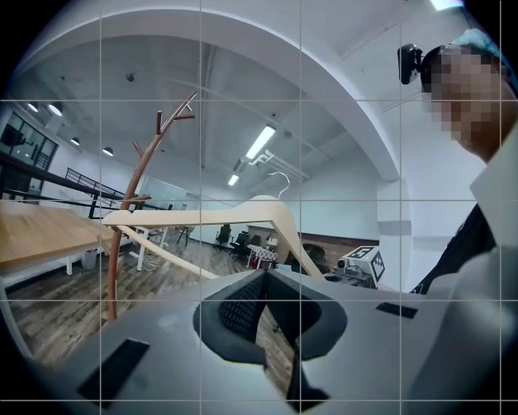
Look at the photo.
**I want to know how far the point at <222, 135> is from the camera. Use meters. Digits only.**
3.08

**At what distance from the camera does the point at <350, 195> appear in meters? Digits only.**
1.81

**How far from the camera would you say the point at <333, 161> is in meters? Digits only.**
2.32

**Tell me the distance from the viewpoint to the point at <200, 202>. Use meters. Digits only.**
5.23

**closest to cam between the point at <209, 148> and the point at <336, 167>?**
point at <336, 167>

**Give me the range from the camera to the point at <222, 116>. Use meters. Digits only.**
2.45

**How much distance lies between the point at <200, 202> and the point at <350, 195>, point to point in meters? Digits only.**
5.33

